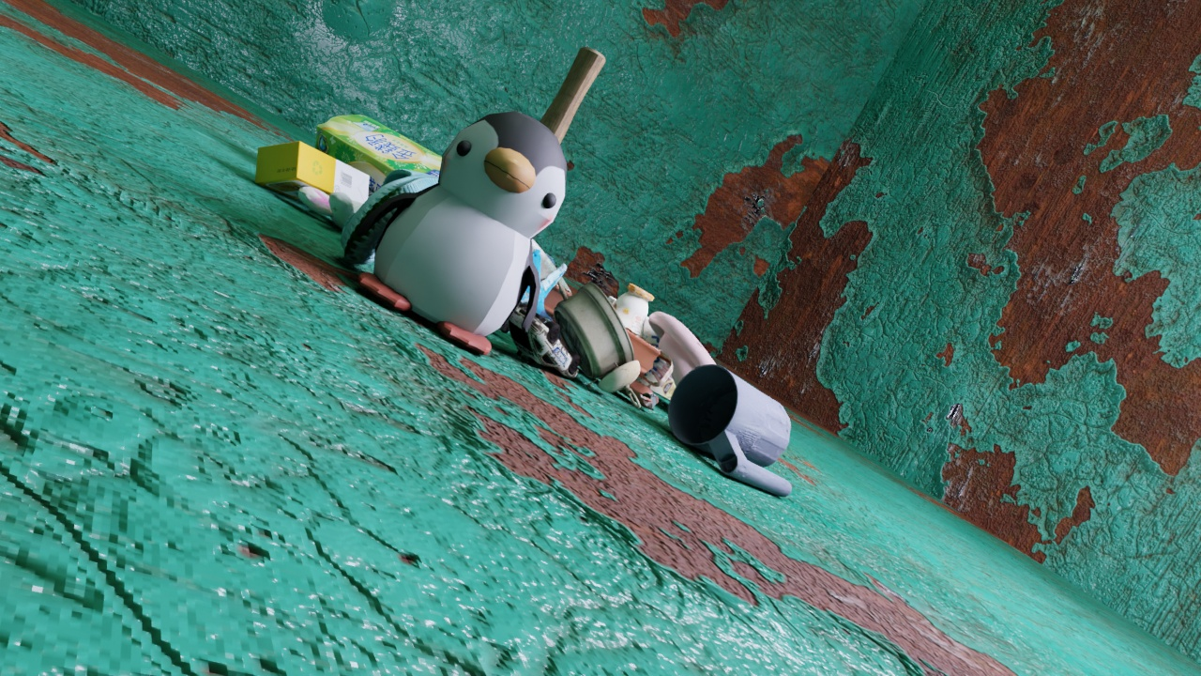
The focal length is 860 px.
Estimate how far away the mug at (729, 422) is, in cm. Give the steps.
Edges: (668, 408), (791, 487)
Real span ≈ 14.6 cm
Span in the image = √((791 - 668)² + (487 - 408)²) = 146 px
Depth = focal length · real span / span in the image = 860 · 14.6 / 146 = 86.0 cm
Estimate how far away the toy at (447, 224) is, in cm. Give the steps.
Edges: (485, 116), (485, 337)
Real span ≈ 18.6 cm
Span in the image = 337 - 116 = 221 px
Depth = focal length · real span / span in the image = 860 · 18.6 / 221 = 72.4 cm
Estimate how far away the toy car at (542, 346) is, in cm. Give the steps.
Edges: (507, 324), (577, 359)
Real span ≈ 7.3 cm
Span in the image = √((577 - 507)² + (359 - 324)²) = 78 px
Depth = focal length · real span / span in the image = 860 · 7.3 / 78 = 80.5 cm
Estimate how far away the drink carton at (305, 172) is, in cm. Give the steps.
Edges: (256, 158), (368, 179)
Real span ≈ 12.8 cm
Span in the image = √((368 - 256)² + (179 - 158)²) = 114 px
Depth = focal length · real span / span in the image = 860 · 12.8 / 114 = 96.6 cm
